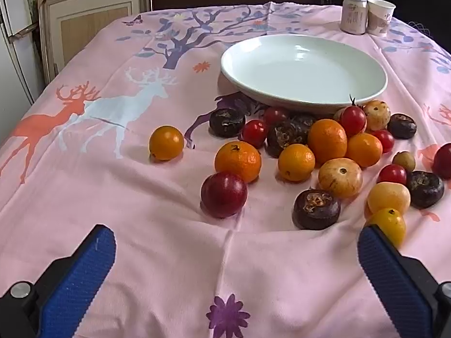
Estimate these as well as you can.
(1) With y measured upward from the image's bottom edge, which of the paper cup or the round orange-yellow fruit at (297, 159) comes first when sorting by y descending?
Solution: the paper cup
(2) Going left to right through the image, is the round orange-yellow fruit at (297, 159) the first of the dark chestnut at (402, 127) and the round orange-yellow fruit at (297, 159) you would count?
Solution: yes
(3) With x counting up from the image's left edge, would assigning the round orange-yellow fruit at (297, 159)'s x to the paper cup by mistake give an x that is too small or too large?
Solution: too small
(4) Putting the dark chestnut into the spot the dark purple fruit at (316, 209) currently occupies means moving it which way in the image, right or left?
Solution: left
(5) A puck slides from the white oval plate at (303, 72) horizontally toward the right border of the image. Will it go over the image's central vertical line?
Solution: no
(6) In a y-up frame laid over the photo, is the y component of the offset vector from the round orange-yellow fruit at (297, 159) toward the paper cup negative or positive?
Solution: positive
